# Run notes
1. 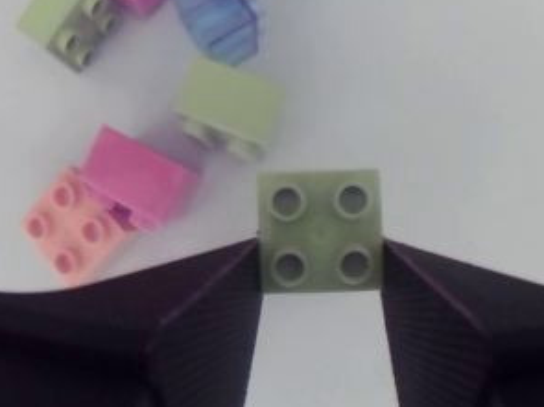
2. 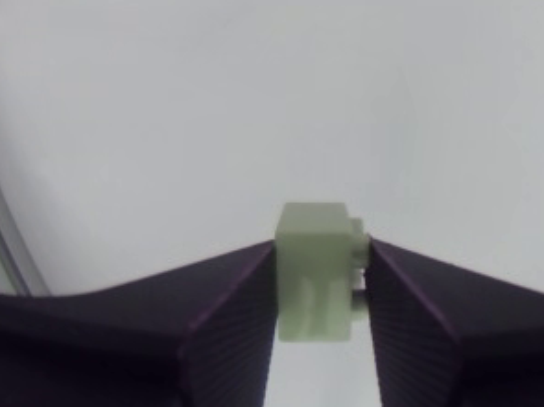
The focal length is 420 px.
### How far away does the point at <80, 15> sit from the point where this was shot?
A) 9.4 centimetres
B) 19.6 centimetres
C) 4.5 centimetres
B)

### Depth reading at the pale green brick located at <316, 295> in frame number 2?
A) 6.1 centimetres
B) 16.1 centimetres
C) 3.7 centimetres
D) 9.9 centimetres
D)

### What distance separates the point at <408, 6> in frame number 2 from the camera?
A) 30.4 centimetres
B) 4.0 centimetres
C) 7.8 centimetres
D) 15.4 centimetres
D)

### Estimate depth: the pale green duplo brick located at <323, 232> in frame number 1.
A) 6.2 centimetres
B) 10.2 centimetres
B)

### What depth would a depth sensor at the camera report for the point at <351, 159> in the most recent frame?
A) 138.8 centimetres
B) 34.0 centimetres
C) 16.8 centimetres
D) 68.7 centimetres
C)

